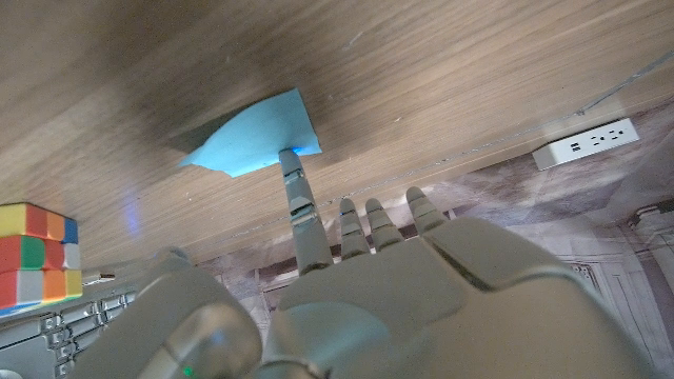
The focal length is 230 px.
Check which of the sticky note at <253, 137> and the point at <268, 47> is farther from the camera. -> sticky note at <253, 137>
The point at <470, 99> is how far from the camera (centimeters)? Leave out the unit. -> 18.0
Give the depth of the point at <536, 152> relative to the camera. [centimeters] Leave out the unit. -> 57.3
the point at <408, 94> further than 6.2 cm from cam
(Y/N) -> Y
Estimate the real-world distance between the sticky note at <253, 137> and the point at <567, 155>. [centimeters] Leave out the unit. -> 67.3
Checking: how far is the point at <78, 121> from my camera right now (centimeters)? Leave out the unit. -> 9.4
